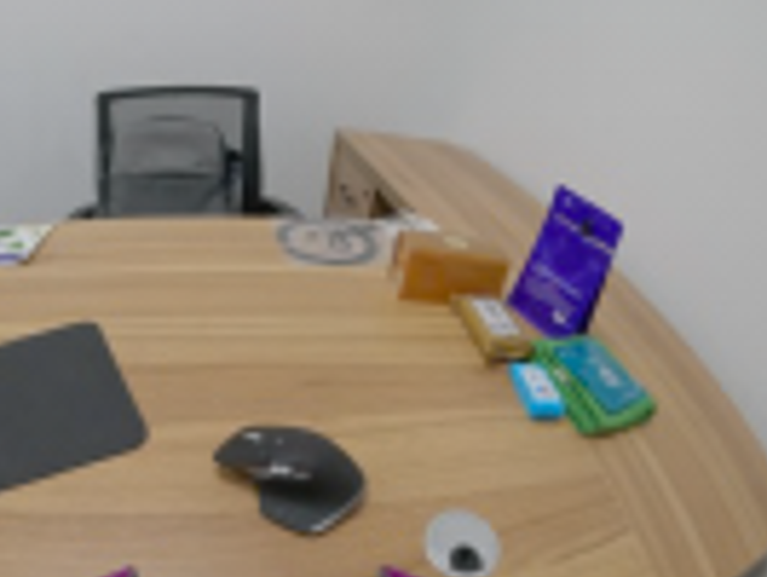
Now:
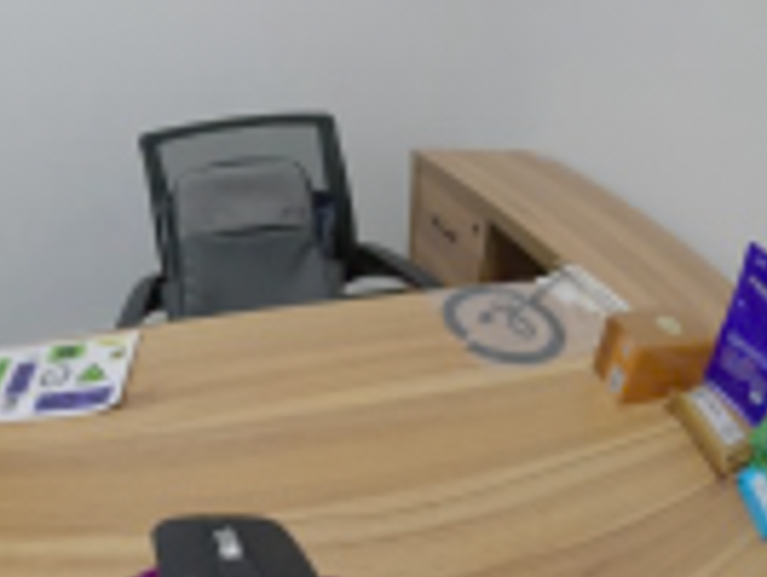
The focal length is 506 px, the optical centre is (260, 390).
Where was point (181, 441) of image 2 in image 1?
[58, 282]
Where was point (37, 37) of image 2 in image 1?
[35, 2]
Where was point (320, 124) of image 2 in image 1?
[246, 97]
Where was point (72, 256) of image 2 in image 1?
[35, 194]
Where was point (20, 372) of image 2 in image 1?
out of view
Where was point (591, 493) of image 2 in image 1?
[337, 340]
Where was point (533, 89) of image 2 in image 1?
[464, 88]
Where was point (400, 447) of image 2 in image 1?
[199, 295]
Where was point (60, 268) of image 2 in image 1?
[24, 203]
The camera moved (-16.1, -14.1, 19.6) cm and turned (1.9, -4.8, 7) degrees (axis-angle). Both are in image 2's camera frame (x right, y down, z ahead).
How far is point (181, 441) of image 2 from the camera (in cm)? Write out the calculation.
Same point in image 1: (58, 282)
Lens distortion: too large to triangulate
Depth: about 46.3 cm
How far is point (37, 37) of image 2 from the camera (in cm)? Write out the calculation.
Same point in image 1: (35, 2)
Lens distortion: too large to triangulate
Depth: about 115.9 cm
